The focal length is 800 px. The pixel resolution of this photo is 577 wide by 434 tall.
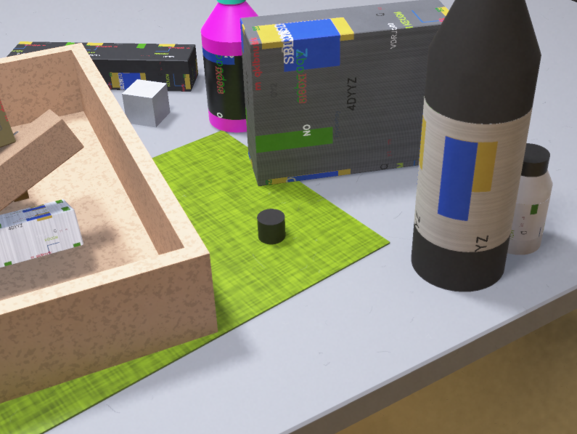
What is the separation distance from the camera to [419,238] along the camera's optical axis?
0.629m

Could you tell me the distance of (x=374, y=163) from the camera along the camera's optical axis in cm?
76.3

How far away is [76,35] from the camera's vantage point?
1058 mm

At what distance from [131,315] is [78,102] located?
0.390 metres

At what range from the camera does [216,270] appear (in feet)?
2.145

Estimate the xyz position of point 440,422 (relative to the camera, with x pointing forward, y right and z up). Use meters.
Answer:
(1.666, 0.318, -0.427)

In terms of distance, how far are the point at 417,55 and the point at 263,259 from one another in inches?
8.96

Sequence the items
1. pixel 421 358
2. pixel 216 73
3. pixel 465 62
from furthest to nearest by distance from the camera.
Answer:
1. pixel 216 73
2. pixel 421 358
3. pixel 465 62

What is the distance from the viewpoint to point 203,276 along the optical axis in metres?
0.561

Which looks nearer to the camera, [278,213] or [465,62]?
[465,62]

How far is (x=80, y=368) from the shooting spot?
1.831 ft

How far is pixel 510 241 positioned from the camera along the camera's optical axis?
65.8 cm

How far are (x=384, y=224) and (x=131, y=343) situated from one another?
252 millimetres

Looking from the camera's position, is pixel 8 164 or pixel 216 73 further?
pixel 216 73

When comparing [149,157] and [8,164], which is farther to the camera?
[149,157]

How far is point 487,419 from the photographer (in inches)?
65.72

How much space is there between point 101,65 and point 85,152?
14.9 cm

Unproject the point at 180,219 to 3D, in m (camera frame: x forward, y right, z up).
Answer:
(0.585, -0.079, -0.002)

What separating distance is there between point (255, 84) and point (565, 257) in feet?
0.979

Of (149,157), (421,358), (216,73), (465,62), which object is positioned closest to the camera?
(465,62)

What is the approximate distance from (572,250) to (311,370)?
0.839 ft

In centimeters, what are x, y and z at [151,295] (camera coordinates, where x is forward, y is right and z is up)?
(55.0, -9.4, -5.4)

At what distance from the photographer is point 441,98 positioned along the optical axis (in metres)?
0.546
